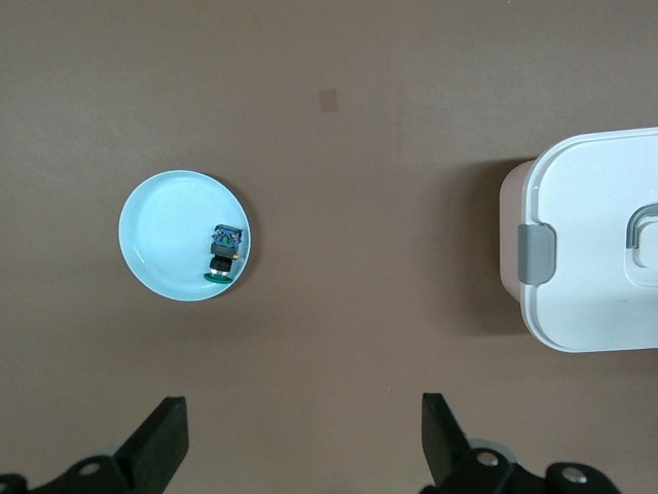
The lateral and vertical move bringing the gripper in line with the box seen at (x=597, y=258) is 29.1 cm right and 3.2 cm up.
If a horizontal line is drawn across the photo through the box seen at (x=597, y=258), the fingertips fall below it.
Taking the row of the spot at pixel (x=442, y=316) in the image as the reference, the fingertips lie below it.
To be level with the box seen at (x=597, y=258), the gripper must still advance 25.9 cm.
